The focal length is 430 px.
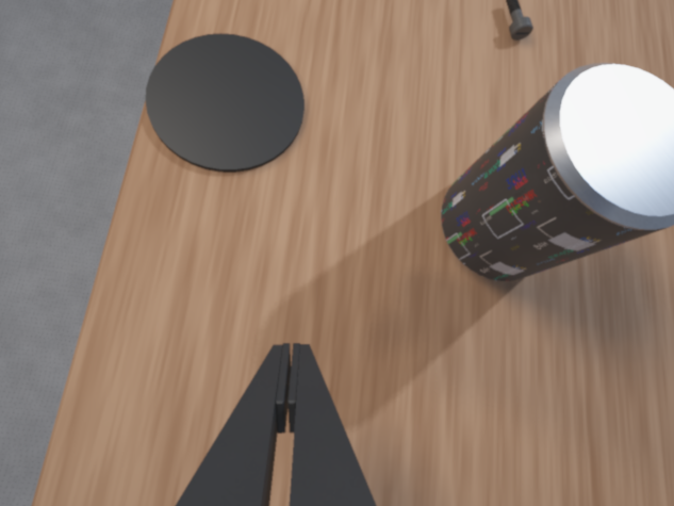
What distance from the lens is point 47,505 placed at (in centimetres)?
19.8

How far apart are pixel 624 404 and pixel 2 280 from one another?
945 millimetres

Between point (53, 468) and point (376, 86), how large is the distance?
0.276 metres

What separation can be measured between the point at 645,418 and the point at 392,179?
209 millimetres

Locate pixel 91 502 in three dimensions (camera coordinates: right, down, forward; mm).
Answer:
(-114, 116, 202)

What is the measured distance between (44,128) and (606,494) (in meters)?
1.048

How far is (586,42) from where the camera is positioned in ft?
1.080

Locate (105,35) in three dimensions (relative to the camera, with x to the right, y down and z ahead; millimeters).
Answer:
(-506, -475, 950)

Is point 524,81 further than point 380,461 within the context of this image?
Yes

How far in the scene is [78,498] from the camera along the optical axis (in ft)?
0.660

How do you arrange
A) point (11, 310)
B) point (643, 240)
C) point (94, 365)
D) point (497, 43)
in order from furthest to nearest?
1. point (11, 310)
2. point (497, 43)
3. point (643, 240)
4. point (94, 365)

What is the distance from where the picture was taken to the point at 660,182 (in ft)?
0.546

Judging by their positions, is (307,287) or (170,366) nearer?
(170,366)

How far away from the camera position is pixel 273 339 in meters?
0.234

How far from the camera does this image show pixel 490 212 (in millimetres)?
212

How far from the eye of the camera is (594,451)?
248mm

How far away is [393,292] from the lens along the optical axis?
9.94 inches

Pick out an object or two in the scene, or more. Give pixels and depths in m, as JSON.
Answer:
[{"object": "coaster", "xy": [225, 102], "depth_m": 0.261}, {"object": "bolt", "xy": [519, 22], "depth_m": 0.305}, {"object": "can", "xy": [570, 176], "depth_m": 0.163}]
